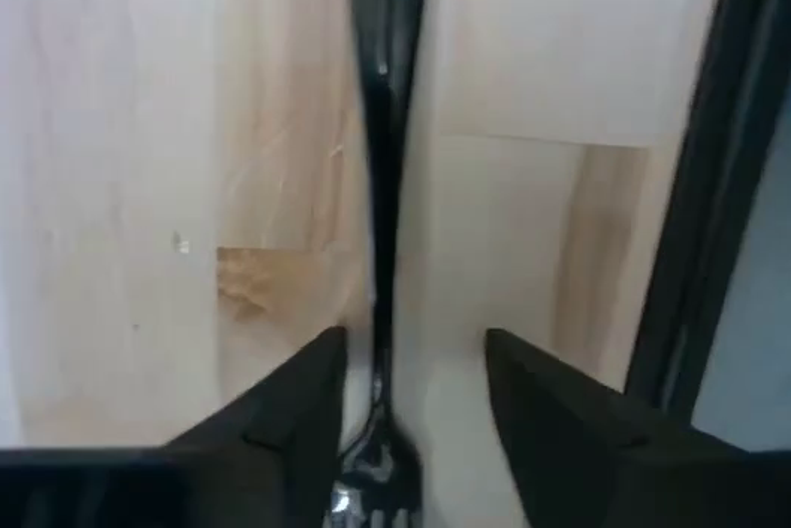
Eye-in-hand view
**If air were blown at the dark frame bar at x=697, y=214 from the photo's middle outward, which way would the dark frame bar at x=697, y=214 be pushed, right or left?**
right

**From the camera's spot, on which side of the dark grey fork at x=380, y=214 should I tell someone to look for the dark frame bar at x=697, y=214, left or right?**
right

